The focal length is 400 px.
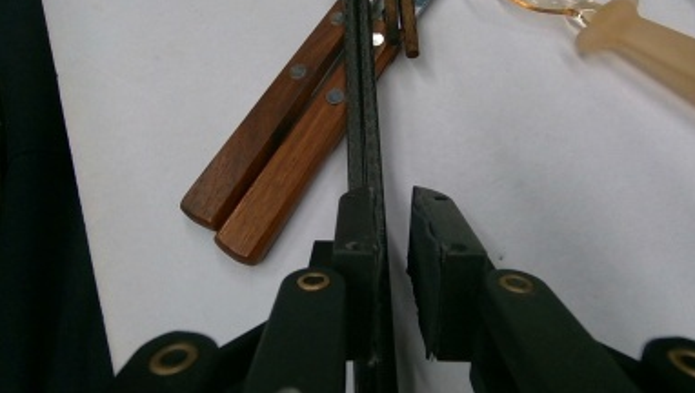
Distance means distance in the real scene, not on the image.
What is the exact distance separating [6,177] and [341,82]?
0.657ft

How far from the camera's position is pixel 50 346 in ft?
0.616

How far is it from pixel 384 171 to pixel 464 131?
0.101ft

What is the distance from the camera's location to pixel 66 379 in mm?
185

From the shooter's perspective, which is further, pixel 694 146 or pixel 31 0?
pixel 31 0

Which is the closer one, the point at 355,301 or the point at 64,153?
the point at 355,301

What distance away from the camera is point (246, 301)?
0.406ft

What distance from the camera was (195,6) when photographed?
168mm

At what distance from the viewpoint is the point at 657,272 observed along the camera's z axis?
113mm

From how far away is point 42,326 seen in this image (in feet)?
0.623

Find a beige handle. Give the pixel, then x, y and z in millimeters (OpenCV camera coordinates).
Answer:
(659, 53), at (101, -46, 125)

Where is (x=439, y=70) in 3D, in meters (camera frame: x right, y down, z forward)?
(0.034, -0.046, 0.143)

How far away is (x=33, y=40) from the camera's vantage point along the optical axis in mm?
241

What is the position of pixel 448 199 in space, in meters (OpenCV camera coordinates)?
(0.024, 0.001, 0.094)

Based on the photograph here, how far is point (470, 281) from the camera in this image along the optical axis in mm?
72

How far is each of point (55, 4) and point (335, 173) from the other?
6.22 inches

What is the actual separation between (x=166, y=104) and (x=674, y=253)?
0.178 meters

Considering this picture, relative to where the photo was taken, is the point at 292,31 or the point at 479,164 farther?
the point at 292,31
